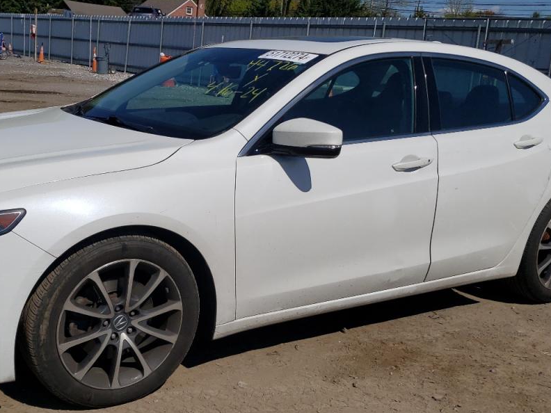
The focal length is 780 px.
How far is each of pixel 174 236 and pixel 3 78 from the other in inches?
946

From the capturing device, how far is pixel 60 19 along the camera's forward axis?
39.5 metres

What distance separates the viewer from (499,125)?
4.77m

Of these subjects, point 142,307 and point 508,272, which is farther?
point 508,272

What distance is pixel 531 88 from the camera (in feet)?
16.6

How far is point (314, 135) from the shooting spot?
360cm

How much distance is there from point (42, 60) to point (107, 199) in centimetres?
3784

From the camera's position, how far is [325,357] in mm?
4254

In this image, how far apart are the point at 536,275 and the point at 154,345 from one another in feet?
9.18

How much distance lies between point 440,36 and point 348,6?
32210 mm

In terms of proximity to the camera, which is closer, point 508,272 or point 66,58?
point 508,272

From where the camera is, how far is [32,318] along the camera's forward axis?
307cm

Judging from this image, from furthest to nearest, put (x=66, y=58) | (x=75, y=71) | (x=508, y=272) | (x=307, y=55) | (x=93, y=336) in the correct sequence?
1. (x=66, y=58)
2. (x=75, y=71)
3. (x=508, y=272)
4. (x=307, y=55)
5. (x=93, y=336)

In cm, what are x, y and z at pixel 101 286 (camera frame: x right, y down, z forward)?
(-74, 34, 324)

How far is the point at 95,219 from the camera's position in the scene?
313 cm

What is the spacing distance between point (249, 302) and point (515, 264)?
2.06m

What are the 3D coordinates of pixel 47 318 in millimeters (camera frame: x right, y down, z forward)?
(-928, 458, 3094)

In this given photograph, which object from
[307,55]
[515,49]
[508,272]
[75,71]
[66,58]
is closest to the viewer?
[307,55]

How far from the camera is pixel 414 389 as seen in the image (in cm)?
397

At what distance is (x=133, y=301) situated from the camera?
3361 mm

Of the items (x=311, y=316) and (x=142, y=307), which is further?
(x=311, y=316)

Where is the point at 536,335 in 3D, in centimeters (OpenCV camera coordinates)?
(158, 79, 485)

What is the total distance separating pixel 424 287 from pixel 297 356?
2.79 ft
